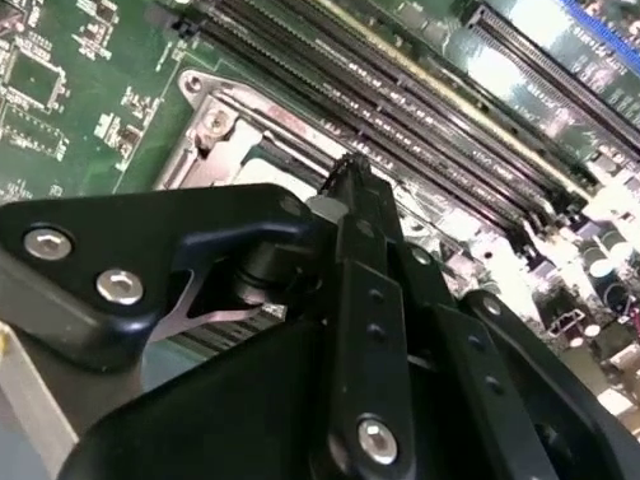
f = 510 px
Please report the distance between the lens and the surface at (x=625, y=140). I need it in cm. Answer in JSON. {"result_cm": 15.9}
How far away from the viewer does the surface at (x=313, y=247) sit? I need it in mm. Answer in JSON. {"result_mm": 115}
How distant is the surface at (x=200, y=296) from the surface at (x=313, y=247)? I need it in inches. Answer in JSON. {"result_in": 1.1}
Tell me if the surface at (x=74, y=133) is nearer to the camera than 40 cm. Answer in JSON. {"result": true}
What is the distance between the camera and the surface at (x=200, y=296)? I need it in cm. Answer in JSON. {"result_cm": 10.8}
